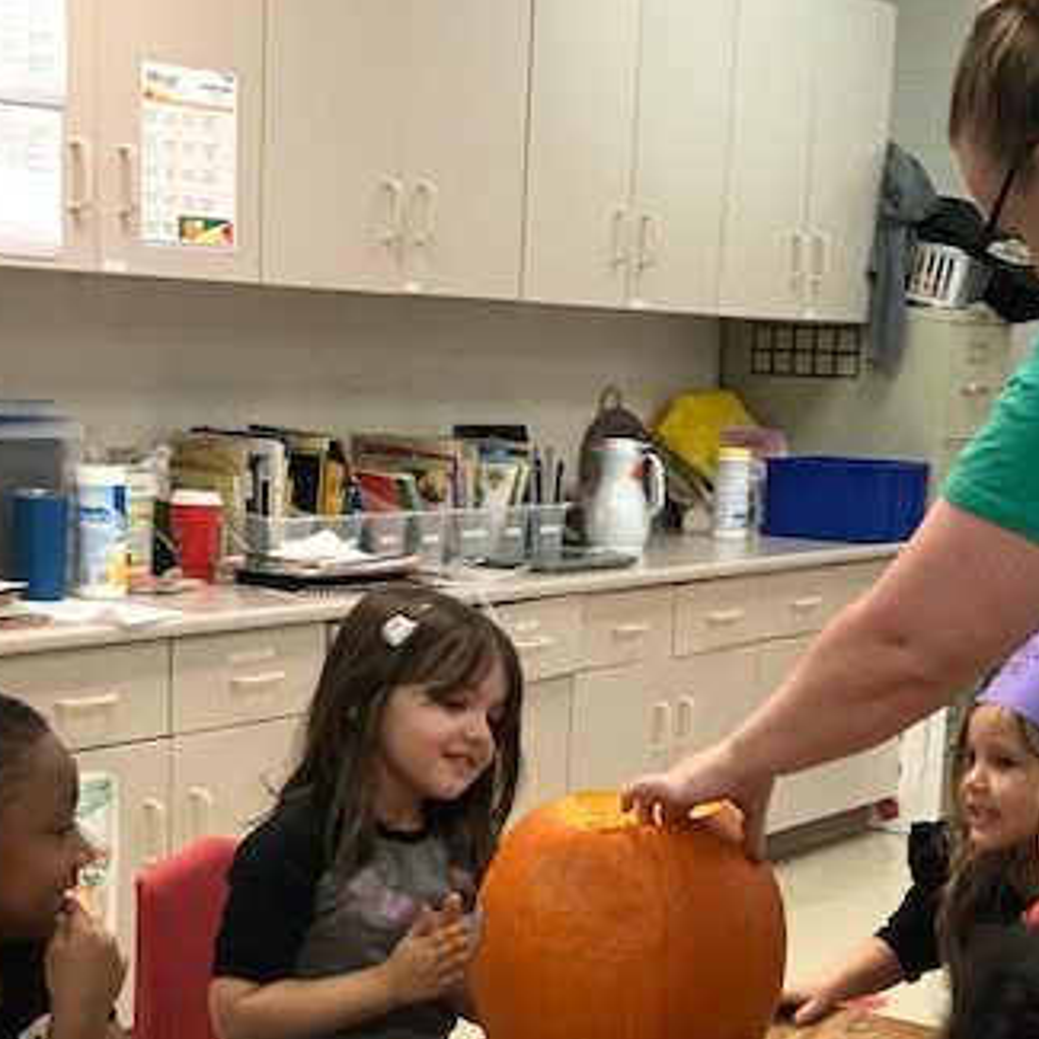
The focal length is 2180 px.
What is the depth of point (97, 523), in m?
4.102
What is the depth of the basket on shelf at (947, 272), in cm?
618.8
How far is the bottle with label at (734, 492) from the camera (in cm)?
606.2
